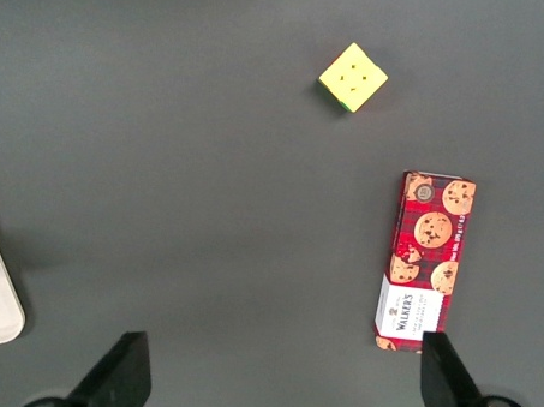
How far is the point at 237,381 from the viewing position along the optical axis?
2.226 feet

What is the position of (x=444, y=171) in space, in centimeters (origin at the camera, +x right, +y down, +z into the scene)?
(22.8, -4.3, 59.3)

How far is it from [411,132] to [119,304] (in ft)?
1.49

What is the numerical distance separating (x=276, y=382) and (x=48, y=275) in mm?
346

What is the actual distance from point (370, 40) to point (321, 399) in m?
0.51

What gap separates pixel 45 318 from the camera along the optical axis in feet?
2.17

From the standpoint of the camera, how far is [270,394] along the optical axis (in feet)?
2.24

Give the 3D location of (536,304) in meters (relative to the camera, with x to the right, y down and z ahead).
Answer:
(0.378, 0.145, 0.637)

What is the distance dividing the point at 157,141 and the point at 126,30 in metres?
0.14

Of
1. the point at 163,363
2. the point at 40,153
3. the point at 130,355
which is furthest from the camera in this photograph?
the point at 163,363

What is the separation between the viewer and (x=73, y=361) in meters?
0.68

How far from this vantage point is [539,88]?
56.2cm

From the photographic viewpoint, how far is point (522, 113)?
571 millimetres

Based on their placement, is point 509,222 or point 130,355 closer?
point 130,355

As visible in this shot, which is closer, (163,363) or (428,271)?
(428,271)

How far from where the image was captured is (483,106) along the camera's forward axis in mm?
570

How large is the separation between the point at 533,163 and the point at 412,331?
276 millimetres

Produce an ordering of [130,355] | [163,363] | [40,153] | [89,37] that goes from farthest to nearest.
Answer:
[163,363]
[40,153]
[89,37]
[130,355]

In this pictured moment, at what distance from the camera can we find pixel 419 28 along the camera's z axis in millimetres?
549

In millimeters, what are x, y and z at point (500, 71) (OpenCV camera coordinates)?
(290, -168, 558)

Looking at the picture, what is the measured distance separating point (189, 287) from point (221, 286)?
0.04m

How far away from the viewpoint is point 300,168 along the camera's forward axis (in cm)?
59.8
